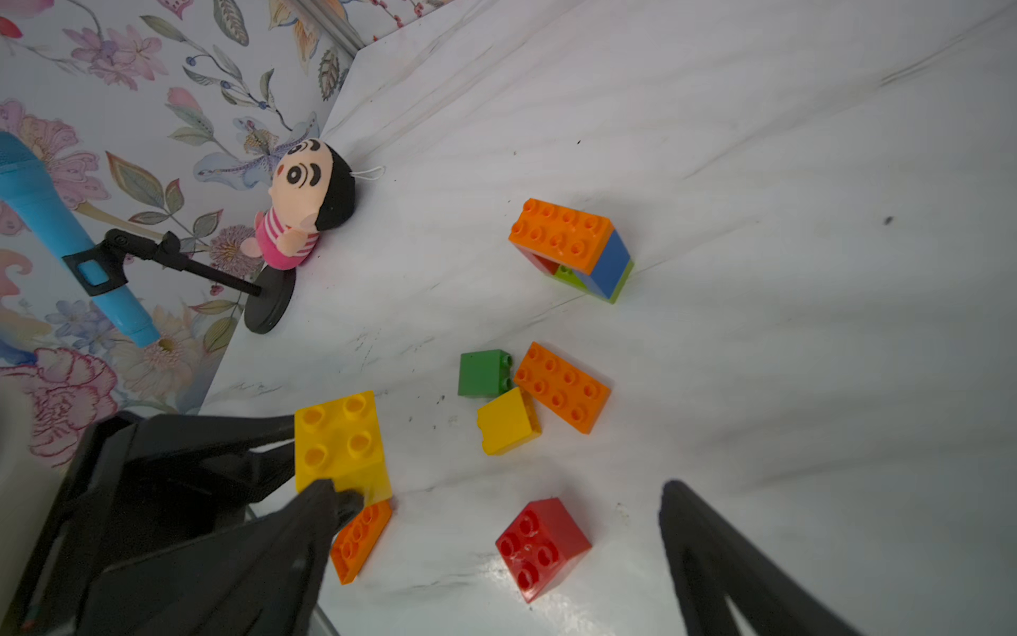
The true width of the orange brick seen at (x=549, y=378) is 3.0cm.
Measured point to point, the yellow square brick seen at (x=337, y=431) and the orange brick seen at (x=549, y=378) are 15.0cm apart.
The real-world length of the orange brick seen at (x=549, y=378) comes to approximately 6.3cm.
